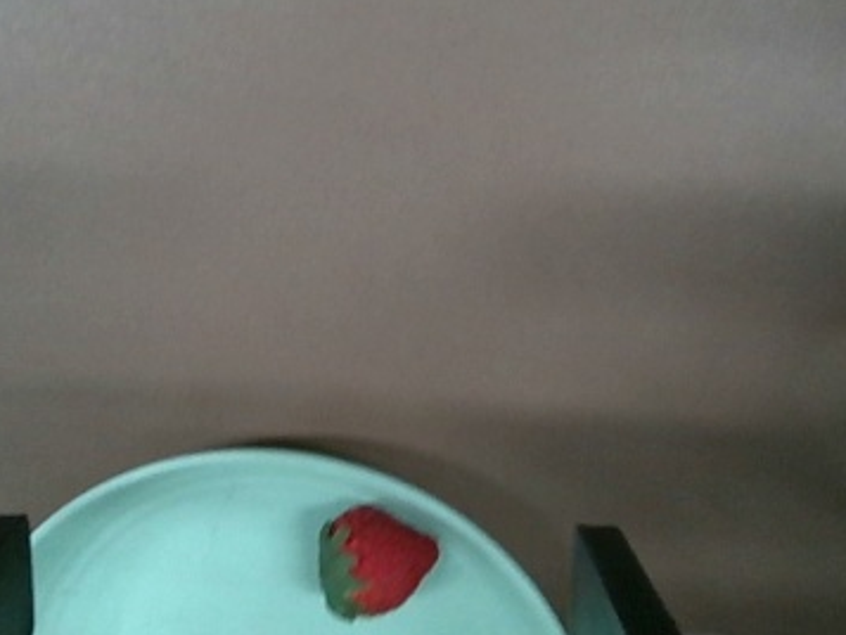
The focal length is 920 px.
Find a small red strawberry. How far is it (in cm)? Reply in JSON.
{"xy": [377, 560], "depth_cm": 26.3}
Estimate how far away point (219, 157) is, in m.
0.278
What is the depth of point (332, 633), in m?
0.295
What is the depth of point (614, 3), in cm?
26.2
